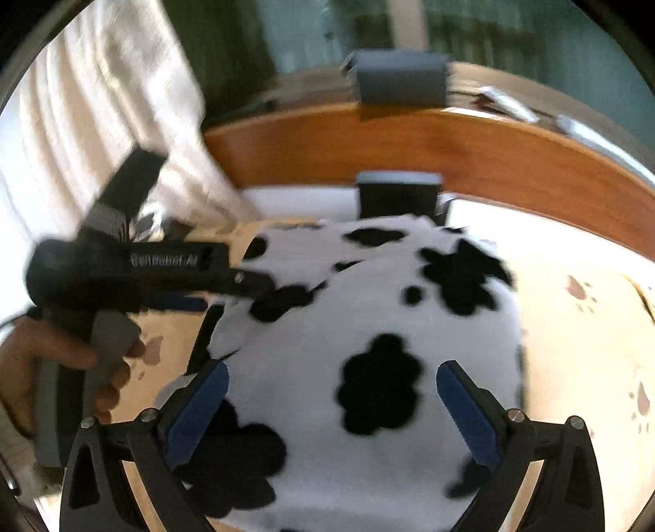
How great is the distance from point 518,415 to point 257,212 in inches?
16.53

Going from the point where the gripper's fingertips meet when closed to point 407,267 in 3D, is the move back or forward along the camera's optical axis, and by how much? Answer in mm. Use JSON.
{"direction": "forward", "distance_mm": 56}

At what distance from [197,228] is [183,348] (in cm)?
24.5

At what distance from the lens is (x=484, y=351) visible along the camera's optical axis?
12.9 cm

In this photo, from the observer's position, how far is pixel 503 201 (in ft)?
0.83

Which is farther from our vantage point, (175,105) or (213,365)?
(175,105)

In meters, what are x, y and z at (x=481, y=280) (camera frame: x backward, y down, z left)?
(-0.168, -0.004, -0.116)

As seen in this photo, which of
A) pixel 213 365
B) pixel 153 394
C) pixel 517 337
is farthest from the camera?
pixel 153 394

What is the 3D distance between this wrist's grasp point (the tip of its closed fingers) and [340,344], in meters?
0.02

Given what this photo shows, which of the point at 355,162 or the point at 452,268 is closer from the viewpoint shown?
the point at 452,268

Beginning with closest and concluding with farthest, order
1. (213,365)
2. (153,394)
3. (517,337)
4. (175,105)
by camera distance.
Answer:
(213,365) < (517,337) < (153,394) < (175,105)

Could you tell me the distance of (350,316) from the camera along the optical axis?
0.16m

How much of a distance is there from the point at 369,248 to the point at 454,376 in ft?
0.47

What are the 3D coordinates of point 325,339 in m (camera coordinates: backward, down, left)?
(-0.152, 0.034, 0.003)

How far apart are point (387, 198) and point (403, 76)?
5.72 inches

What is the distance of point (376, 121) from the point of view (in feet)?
0.79

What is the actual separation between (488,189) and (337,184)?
205 millimetres

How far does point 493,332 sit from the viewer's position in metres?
0.14

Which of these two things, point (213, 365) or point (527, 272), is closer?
point (213, 365)

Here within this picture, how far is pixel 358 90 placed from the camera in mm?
203

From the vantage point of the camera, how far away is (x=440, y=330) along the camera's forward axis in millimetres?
143

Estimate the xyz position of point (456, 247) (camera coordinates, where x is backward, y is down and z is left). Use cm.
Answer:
(-20.0, -3.3, -11.2)

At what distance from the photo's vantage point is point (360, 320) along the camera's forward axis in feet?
0.51

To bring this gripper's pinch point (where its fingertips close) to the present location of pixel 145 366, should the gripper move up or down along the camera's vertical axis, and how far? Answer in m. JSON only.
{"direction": "down", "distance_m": 0.051}

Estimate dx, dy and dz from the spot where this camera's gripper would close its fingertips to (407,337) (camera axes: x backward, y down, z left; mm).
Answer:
(-15, -5, -46)

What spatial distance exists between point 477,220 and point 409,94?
17.7 cm

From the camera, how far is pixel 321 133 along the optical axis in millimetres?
273
